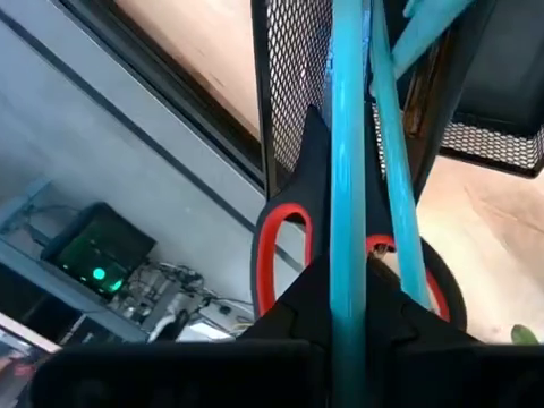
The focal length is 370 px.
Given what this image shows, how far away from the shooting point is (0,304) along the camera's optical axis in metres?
2.327

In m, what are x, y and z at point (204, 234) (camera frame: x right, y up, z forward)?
(-0.400, -0.181, 2.244)

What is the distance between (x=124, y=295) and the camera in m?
2.650

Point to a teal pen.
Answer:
(404, 245)

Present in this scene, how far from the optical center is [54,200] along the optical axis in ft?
9.084

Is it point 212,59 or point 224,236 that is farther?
point 224,236

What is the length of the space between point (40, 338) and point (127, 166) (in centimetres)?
123.0

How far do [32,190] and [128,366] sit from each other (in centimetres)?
303.5

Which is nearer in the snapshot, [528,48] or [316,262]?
[316,262]

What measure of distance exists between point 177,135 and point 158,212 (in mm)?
746

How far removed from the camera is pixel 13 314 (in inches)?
92.37

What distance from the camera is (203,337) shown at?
3022mm

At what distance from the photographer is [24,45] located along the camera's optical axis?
65.48 inches

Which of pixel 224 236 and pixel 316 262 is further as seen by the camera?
pixel 224 236

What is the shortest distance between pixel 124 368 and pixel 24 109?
2.446m

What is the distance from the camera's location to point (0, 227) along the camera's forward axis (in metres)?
2.457

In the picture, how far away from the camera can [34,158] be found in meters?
2.410

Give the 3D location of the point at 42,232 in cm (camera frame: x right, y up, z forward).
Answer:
(-159.7, -20.3, 267.8)
